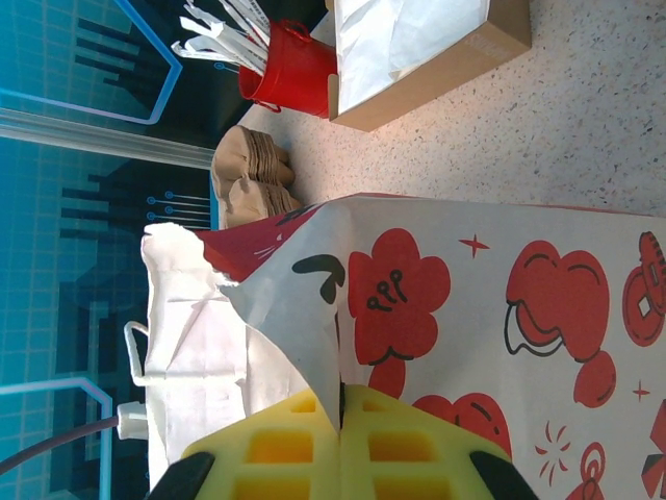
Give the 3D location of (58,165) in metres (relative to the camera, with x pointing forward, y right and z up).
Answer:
(0.830, -0.567, 0.183)

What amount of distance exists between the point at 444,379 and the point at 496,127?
290 mm

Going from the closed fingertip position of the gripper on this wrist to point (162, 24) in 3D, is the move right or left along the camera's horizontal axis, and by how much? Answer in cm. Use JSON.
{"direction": "left", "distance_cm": 26.0}

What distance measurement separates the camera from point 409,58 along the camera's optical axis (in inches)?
14.26

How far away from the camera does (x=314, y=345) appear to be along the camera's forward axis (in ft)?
0.26

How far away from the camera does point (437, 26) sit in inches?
13.42

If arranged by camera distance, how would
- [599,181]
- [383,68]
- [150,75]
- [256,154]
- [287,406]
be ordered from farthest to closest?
[150,75] → [256,154] → [383,68] → [599,181] → [287,406]

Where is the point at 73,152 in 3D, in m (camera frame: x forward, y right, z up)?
(0.849, -0.550, 0.214)

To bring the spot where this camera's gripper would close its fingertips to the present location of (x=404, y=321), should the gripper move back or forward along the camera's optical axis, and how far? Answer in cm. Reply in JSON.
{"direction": "forward", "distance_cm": 2.1}

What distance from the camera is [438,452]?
2.48 inches

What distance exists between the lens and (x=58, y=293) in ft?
2.57

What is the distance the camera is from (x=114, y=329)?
0.82 meters

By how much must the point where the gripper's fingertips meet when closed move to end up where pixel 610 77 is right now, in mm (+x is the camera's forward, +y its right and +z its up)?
(182, 187, 155)

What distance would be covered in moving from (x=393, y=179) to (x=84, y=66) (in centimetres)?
58.8

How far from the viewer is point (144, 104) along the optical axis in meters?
0.80

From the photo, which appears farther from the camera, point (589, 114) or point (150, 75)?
point (150, 75)

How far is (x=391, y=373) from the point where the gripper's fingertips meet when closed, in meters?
0.02

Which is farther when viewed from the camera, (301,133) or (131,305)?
(131,305)

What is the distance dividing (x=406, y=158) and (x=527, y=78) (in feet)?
0.46

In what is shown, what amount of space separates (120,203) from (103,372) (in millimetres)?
354

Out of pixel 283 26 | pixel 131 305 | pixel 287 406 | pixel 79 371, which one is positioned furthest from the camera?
pixel 131 305

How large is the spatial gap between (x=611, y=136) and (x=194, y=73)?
67.2cm

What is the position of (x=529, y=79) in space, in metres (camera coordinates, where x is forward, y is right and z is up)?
(0.324, 0.156, 0.140)

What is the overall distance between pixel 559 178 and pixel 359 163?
249 millimetres

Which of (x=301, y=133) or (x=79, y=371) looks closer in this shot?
(x=301, y=133)

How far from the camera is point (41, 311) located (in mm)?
762

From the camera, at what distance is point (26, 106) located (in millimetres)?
770
